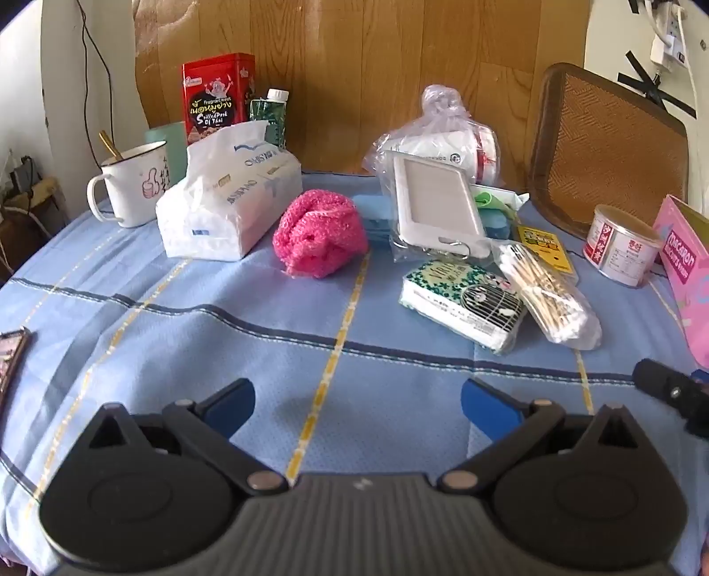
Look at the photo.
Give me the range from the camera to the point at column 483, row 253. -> ~0.208 meters
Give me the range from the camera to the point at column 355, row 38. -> ~0.366 meters
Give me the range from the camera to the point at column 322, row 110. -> ~0.445 meters
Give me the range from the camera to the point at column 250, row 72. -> ~0.344 meters
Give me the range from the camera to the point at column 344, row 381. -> ~0.164 meters
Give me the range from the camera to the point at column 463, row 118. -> ~0.371 meters
